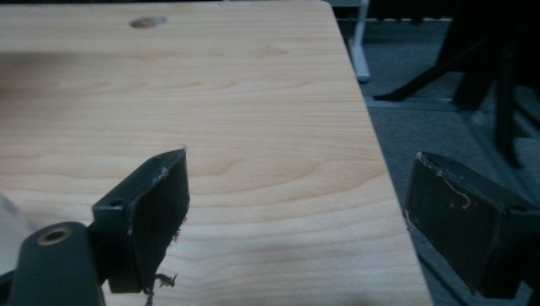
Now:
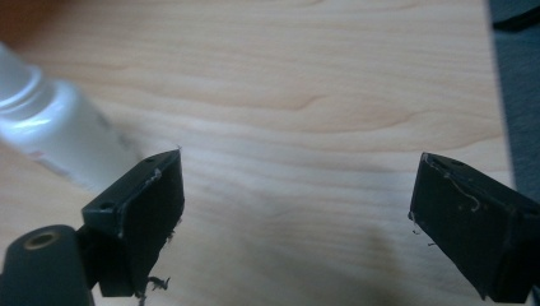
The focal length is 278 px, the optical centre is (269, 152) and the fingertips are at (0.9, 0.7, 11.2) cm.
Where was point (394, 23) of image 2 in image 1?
[293, 96]
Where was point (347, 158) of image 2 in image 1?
[267, 210]
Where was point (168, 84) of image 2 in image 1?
[90, 166]
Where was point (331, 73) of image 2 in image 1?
[247, 139]
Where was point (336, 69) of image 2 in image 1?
[251, 136]
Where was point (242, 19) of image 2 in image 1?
[163, 103]
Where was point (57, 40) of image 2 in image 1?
out of view
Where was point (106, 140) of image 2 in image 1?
[13, 225]
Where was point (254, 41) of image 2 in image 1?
[175, 120]
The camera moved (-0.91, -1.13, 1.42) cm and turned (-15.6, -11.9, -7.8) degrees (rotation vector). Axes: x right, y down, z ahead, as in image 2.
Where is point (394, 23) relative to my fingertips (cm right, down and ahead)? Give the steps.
Same point in image 1: (293, 96)
Lens distortion: small
Corrected for the turn = (293, 96) rotated by (15.6, 11.9, 7.8) degrees = (373, 14)
Parallax in x = 373 − 394 = -21 px
Pixels from centre = 373 − 269 = 104 px
Depth = (focal length × move right − pixels from centre × move ahead) / parallax = (278 × (-0.91) − 104 × 1.42) / (-21) = (-252.98 − 147.68) / (-21) = -400.66 / (-21) = 19.1 cm
Right of the camera ≈ 8.7 cm
Down from the camera ≈ -9.0 cm
Offset = (right, down, depth) − fingertips = (8.7, -9.0, 19.1) − (0.9, 0.7, 11.2) = (7.8, -9.7, 7.9) cm
Is that point where the fingertips would close? no
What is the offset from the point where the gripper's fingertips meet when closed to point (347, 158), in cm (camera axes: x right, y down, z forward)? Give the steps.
Same point in image 1: (267, 210)
Lens distortion: small
Corrected for the turn = (267, 210) rotated by (15.6, 11.9, 7.8) degrees = (322, 137)
Parallax in x = 322 − 347 = -25 px
Pixels from centre = 322 − 269 = 53 px
Depth = (focal length × move right − pixels from centre × move ahead) / parallax = (278 × (-0.91) − 53 × 1.42) / (-25) = (-252.98 − 75.26) / (-25) = -328.24 / (-25) = 13.1 cm
Right of the camera = (x − centre x) × depth / focal length = (347 − 269) × 13.1 / 278 = 3.7 cm
Down from the camera = (y − centre y) × depth / focal length = (158 − 152) × 13.1 / 278 = 0.3 cm
Offset = (right, down, depth) − fingertips = (3.7, 0.3, 13.1) − (0.9, 0.7, 11.2) = (2.8, -0.4, 1.9) cm
Is that point where the fingertips would close? no
